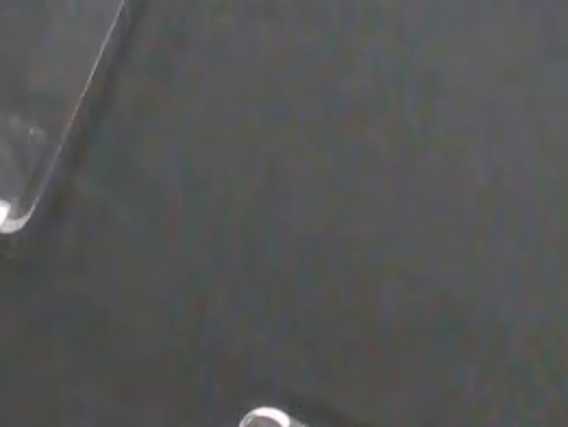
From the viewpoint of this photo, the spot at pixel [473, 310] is 33.4 cm away.
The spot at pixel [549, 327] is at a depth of 33.9 cm.
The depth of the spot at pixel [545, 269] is 34.2 cm.
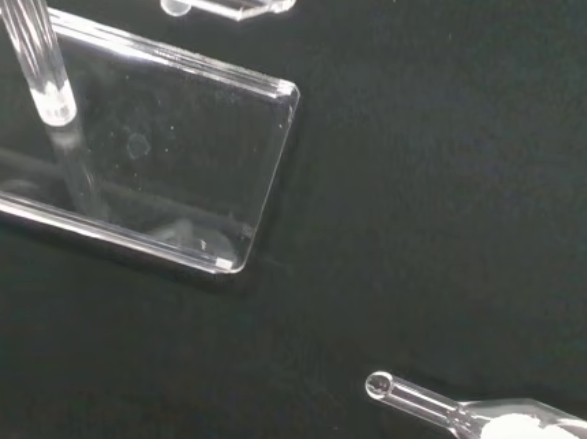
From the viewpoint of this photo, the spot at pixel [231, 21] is 39.8 cm away.
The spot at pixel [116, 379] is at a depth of 33.5 cm.
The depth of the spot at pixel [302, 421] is 33.7 cm.
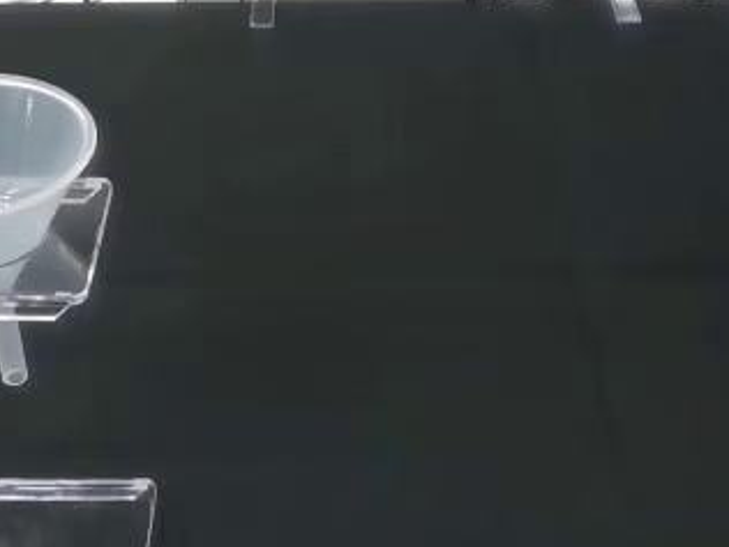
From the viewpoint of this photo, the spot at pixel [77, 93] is 95.9 cm away.
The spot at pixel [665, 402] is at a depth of 72.2 cm.
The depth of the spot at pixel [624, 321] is 77.3 cm.
